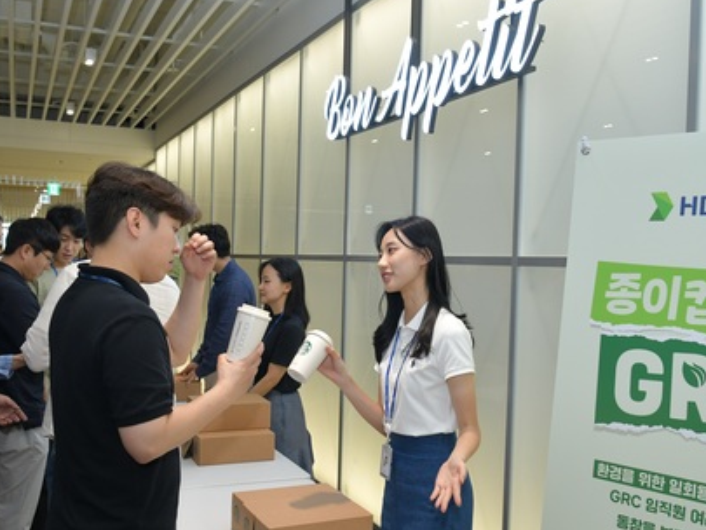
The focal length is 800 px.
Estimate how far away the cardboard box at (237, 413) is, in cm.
331.4
